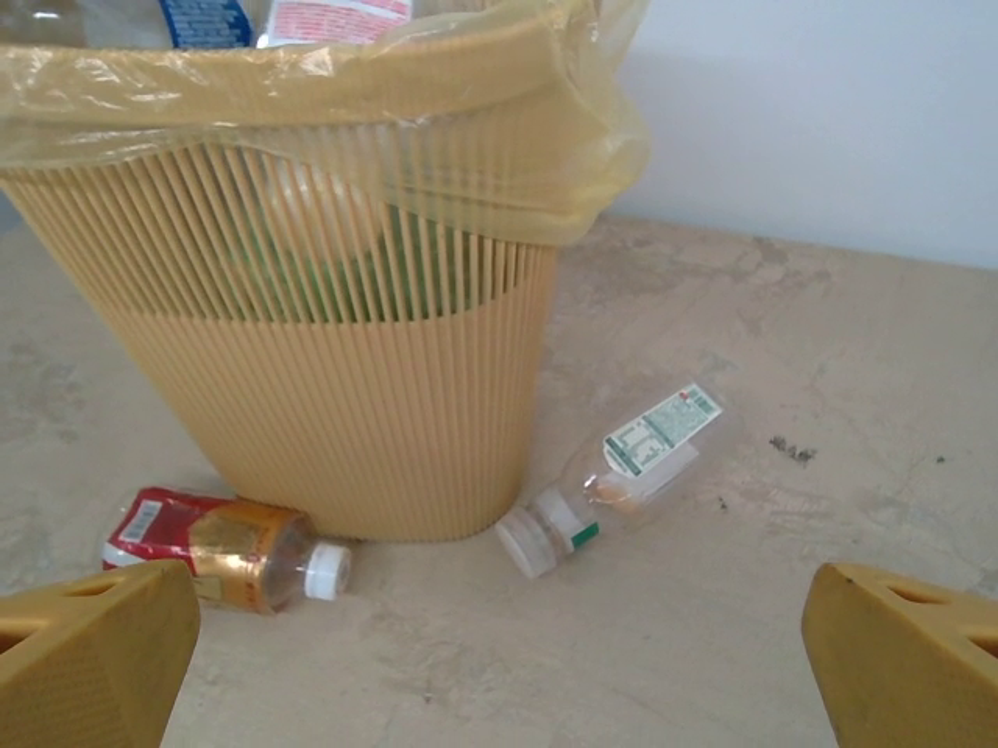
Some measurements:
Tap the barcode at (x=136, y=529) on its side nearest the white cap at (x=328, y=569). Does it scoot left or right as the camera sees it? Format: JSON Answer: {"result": "left"}
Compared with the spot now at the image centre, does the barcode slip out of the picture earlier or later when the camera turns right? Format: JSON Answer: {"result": "earlier"}
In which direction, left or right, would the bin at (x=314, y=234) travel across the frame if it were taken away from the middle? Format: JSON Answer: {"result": "left"}
